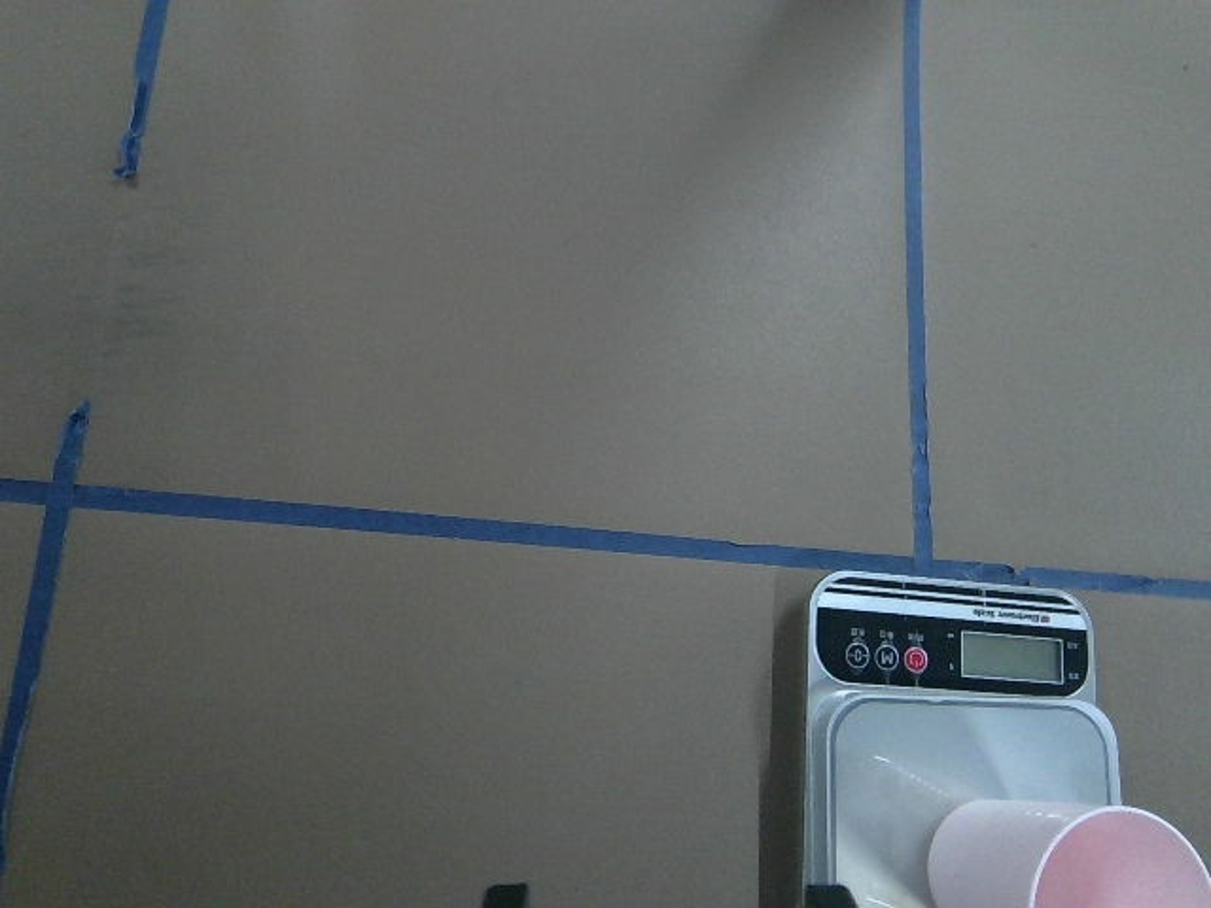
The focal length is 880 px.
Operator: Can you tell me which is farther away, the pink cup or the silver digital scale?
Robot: the silver digital scale
